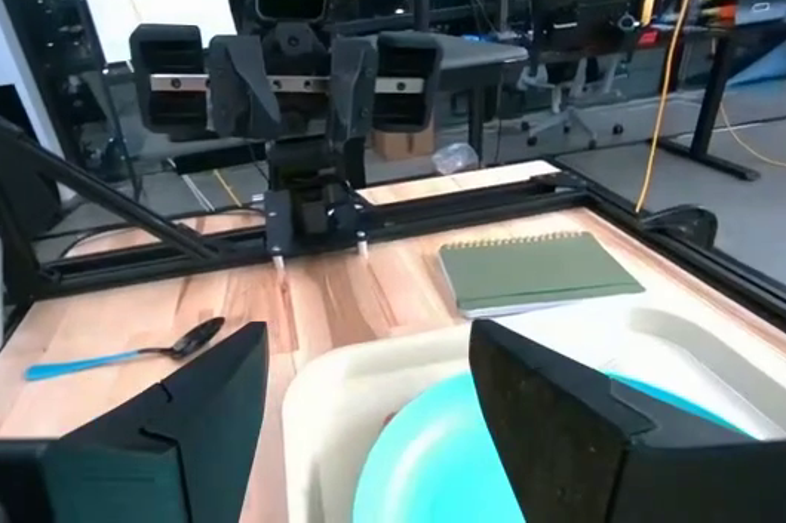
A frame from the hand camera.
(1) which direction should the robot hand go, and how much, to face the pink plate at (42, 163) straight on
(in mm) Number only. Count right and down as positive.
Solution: Not in view
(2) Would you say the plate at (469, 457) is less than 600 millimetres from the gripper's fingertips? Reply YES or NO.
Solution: YES
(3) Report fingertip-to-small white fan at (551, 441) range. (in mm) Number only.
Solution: Not in this picture
